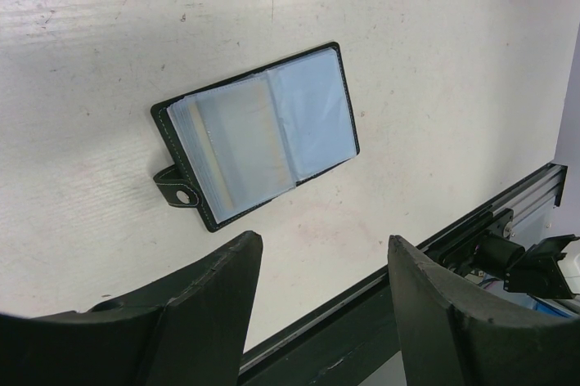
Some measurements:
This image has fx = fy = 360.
Quick one: fingertip distance to the card holder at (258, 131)? I need it in cm. No need to be exact.
15 centimetres
